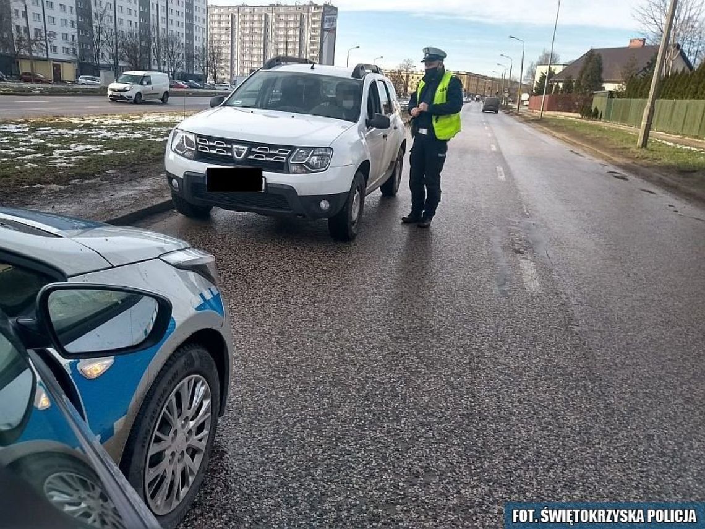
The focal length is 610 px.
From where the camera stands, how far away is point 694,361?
13.5 feet

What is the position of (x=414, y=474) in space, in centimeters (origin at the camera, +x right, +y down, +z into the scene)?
(28, 95, 274)

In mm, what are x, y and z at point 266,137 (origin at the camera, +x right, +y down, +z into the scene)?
(-846, -1258, 5992)

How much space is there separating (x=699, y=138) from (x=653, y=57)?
45113mm

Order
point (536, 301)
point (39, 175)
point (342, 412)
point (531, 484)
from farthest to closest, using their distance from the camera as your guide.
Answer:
1. point (39, 175)
2. point (536, 301)
3. point (342, 412)
4. point (531, 484)

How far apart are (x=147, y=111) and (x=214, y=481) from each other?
85.3 ft

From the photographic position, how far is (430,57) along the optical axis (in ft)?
23.5

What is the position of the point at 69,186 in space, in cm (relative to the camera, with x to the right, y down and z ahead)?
(-377, -104, 808)

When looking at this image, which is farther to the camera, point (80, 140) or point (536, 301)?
point (80, 140)

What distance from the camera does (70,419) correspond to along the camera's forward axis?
4.26 ft

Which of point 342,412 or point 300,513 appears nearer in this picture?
point 300,513

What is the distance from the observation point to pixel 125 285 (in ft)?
6.83

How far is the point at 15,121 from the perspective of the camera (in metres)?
16.1

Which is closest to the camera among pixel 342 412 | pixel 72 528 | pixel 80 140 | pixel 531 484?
pixel 72 528

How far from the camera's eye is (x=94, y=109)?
81.5 feet

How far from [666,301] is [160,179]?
7.04 meters

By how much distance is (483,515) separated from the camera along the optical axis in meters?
2.51

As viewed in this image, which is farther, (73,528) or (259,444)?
(259,444)

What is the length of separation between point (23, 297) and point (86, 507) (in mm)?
949

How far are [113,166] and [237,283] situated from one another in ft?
19.6

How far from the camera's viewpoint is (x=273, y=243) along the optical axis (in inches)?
260

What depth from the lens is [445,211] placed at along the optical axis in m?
9.05

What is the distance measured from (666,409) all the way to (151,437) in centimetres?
281
